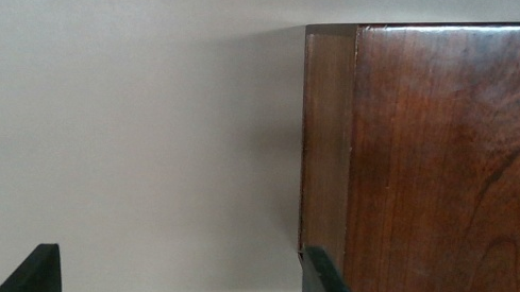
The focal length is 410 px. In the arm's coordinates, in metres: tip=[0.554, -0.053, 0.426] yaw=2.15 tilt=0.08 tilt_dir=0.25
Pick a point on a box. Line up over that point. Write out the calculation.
Box: pixel (438, 160)
Spot straight below the gripper: (208, 106)
Gap right in the picture ~ 0.218 m
Gap up in the picture ~ -0.022 m
Picture right, in the arm's axes = (cos(yaw), sin(yaw)) = (cos(2.15), sin(2.15)) = (-0.547, 0.837)
Picture up, in the arm's axes = (-sin(yaw), cos(yaw)) = (-0.837, -0.547)
Move = gap right * picture right + gap up * picture up = 0.218 * (-0.547, 0.837) + (-0.022) * (-0.837, -0.547) = (-0.101, 0.194) m
Target = tip + move = (0.554, -0.053) + (-0.101, 0.194) = (0.453, 0.141) m
Length of the move = sqrt((-0.101)**2 + 0.194**2) = 0.219 m
Lined up already (within 0.02 m)? 0.219 >= 0.02, so no
